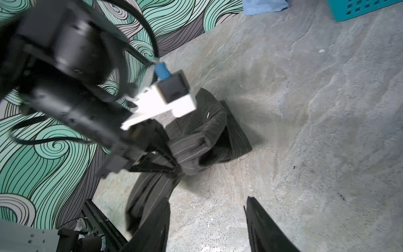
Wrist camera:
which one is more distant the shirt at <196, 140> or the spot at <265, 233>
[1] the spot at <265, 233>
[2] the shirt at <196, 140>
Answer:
[2] the shirt at <196, 140>
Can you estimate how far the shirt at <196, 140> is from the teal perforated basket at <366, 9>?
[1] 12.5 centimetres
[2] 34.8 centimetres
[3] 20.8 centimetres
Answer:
[2] 34.8 centimetres
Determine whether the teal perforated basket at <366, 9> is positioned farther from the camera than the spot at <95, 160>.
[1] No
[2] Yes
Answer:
[1] No
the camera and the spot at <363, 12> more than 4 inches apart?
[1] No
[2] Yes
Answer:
[2] Yes
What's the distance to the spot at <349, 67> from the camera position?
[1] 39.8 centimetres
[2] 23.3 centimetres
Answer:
[2] 23.3 centimetres
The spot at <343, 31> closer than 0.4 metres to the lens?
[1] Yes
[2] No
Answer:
[1] Yes
